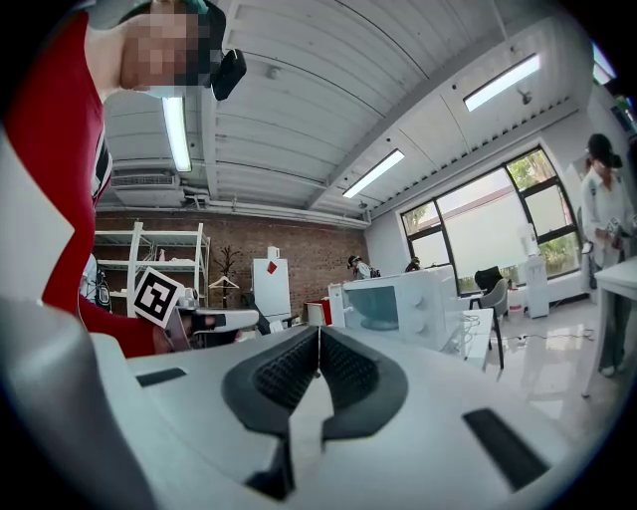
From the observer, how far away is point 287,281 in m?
2.241

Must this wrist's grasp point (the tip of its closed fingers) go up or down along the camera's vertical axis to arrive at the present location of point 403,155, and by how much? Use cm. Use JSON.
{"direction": "up", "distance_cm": 132.9}

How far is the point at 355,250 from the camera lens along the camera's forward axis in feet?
12.741

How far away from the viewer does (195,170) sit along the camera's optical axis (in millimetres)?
1818

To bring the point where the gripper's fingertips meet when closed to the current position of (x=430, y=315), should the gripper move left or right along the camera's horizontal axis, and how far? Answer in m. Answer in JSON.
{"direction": "right", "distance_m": 0.298}

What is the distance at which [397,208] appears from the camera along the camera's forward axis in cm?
334.4

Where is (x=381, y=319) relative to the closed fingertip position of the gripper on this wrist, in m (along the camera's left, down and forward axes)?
(-0.246, 0.206, 0.430)

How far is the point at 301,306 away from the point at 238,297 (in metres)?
1.159

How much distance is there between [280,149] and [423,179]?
2.855 m

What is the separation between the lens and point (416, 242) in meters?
3.156

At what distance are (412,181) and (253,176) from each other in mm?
3134

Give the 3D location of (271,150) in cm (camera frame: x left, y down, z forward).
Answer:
(69.3, -143.9, 183.1)

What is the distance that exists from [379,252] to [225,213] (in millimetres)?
3590

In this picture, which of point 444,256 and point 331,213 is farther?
point 331,213

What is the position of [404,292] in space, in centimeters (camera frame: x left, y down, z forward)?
(-25.8, 12.1, 41.9)

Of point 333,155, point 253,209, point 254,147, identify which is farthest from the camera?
point 253,209

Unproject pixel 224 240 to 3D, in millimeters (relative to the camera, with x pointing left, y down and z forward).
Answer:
(1723, -223, 2434)

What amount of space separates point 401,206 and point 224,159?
3.663m

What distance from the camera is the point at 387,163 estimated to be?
178.0 centimetres

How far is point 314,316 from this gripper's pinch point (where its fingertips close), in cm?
258.8

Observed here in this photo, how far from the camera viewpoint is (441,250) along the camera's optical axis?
2664 millimetres

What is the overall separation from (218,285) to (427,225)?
415.5cm

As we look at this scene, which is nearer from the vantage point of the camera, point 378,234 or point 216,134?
point 216,134

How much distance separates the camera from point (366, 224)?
378.6 centimetres

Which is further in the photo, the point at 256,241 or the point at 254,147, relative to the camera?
the point at 256,241

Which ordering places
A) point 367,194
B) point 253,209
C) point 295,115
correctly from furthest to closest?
point 367,194 > point 253,209 > point 295,115

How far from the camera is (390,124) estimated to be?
134.4 centimetres
